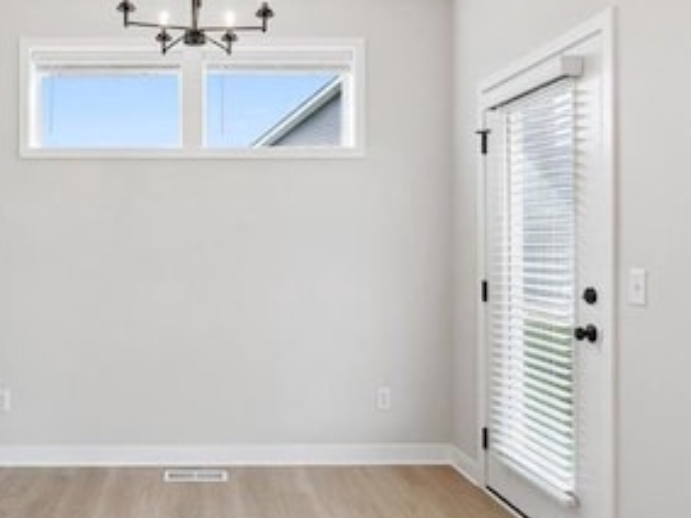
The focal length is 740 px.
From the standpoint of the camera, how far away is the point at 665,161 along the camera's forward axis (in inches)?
105

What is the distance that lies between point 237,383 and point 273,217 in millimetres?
997

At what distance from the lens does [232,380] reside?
432 centimetres

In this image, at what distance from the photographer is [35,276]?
4068 mm

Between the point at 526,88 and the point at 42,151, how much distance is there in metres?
2.59

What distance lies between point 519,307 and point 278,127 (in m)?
1.74

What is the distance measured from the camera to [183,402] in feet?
14.0

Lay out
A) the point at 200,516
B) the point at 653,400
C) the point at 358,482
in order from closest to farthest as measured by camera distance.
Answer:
1. the point at 653,400
2. the point at 200,516
3. the point at 358,482

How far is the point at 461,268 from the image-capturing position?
14.6ft

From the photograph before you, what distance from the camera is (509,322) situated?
3.81m

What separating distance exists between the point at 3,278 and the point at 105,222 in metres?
0.68

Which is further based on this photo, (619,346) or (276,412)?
(276,412)

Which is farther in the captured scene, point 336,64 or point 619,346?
point 336,64

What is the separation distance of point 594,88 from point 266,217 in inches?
77.1

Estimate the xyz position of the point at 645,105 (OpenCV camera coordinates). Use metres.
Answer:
(0.98, -0.52, 2.76)

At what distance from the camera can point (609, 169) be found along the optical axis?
9.58 ft

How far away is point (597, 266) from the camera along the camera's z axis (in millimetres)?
2991

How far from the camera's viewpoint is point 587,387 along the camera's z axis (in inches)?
121

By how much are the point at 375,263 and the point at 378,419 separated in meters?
0.92

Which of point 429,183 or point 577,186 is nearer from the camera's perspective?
point 577,186

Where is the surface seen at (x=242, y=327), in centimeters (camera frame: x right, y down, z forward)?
(-62, 40, 433)

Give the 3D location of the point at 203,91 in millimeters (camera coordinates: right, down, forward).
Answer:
(-851, -996, 4307)

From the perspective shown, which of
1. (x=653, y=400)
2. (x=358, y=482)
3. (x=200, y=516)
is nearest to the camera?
(x=653, y=400)
